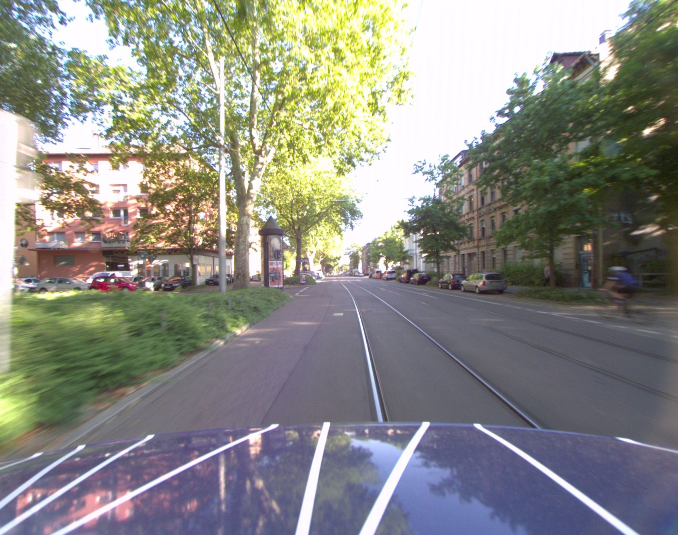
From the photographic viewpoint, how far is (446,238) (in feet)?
107

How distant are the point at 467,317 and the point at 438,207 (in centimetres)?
2178

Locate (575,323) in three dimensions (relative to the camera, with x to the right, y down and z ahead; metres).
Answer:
(7.33, 1.75, 9.41)

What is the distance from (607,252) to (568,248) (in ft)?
8.75

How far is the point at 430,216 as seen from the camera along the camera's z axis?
28578 millimetres

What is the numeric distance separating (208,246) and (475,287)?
2570 centimetres

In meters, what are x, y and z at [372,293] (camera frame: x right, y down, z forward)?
(2.43, 1.96, 21.83)

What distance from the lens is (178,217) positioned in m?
30.0

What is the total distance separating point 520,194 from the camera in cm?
1582

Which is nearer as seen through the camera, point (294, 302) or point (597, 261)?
point (294, 302)

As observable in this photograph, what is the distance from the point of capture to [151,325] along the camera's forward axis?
18.1ft

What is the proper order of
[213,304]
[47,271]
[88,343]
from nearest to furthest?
[88,343] < [213,304] < [47,271]

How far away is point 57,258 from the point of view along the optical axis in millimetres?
33902

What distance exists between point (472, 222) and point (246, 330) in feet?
111

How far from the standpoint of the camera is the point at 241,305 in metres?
10.1

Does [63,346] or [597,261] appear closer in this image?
[63,346]

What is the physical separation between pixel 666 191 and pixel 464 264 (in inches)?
958

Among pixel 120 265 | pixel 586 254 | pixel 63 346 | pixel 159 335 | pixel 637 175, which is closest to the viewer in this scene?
pixel 63 346

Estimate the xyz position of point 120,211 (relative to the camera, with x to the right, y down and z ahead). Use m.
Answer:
(-26.35, -6.65, 34.42)

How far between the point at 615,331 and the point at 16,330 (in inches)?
512

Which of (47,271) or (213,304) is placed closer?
(213,304)

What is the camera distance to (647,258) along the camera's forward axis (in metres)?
19.0

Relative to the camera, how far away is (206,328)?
23.5 feet
